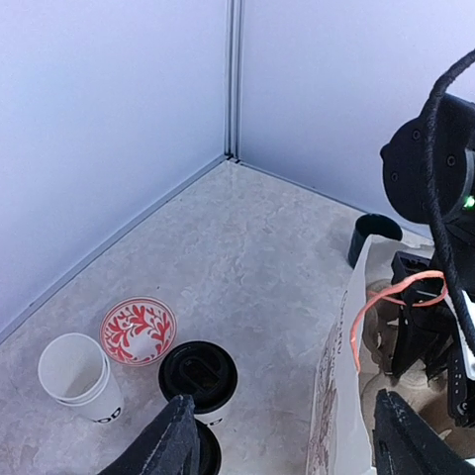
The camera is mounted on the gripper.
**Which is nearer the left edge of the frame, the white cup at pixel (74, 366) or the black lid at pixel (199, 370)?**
the white cup

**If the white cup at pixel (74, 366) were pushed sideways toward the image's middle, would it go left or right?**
right

